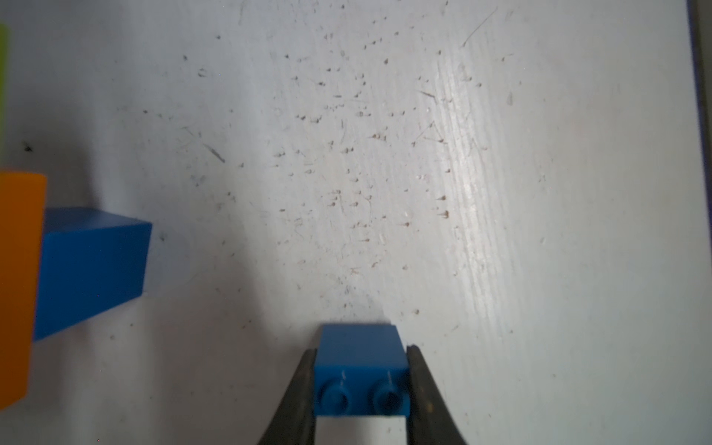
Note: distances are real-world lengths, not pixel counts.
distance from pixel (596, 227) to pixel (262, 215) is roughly 14.6 centimetres
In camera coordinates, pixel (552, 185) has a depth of 10.8 centimetres.
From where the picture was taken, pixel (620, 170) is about 10.7 centimetres away.
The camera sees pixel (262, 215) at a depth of 11.0 centimetres.
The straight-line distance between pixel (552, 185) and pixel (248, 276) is 13.8 centimetres.
